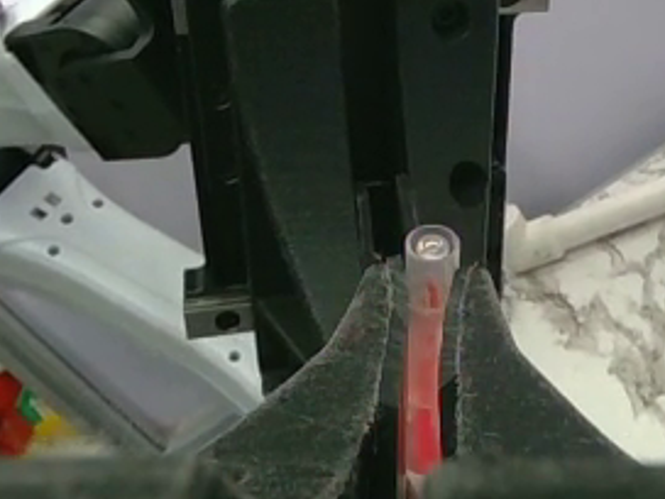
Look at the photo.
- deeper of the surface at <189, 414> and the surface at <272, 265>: the surface at <189, 414>
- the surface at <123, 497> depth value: 3.5 centimeters
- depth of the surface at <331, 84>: 18.2 centimeters
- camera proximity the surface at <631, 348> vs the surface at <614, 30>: the surface at <631, 348>
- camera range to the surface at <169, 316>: 50.2 centimeters
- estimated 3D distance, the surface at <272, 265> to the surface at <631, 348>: 43.0 centimeters
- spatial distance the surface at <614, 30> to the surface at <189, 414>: 46.7 centimeters
